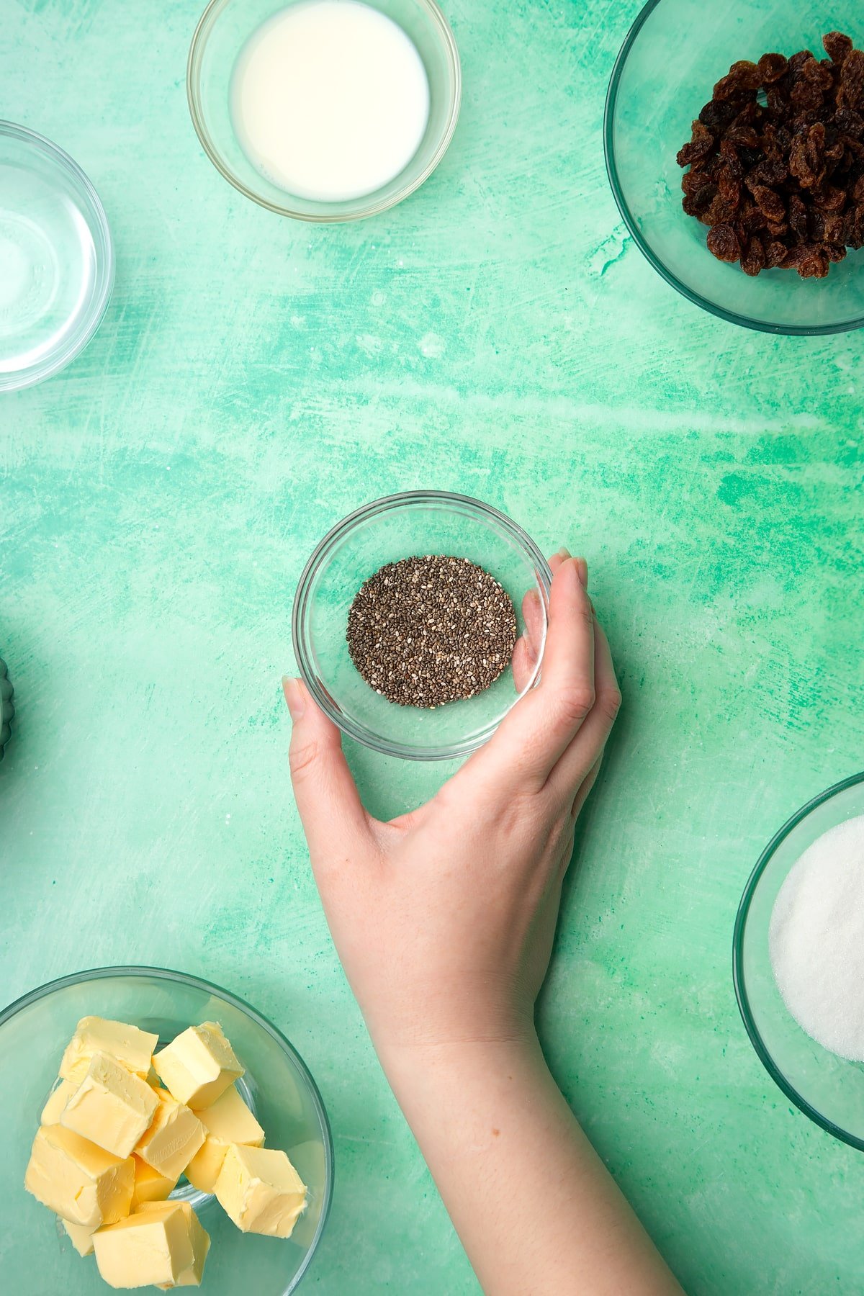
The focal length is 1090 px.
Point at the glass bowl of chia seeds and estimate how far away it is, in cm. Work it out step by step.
Position in the image: (421, 623)
Endpoints: (367, 745), (476, 499)
Span in pixels = √((476 − 367)² + (745 − 499)²) = 269 px
Physical span ≈ 8.4 cm
Depth = focal length × physical span ÷ span in pixels = 1090 × 8.4 ÷ 269 = 34.0 cm
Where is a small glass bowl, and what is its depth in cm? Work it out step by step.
Position in the image: (390, 546)
Endpoints: (367, 745), (455, 497)
Span in pixels = √((455 − 367)² + (745 − 497)²) = 263 px
Physical span ≈ 8.3 cm
Depth = focal length × physical span ÷ span in pixels = 1090 × 8.3 ÷ 263 = 34.4 cm
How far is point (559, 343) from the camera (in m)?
0.344
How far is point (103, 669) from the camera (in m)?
0.348
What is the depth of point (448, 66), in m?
0.339
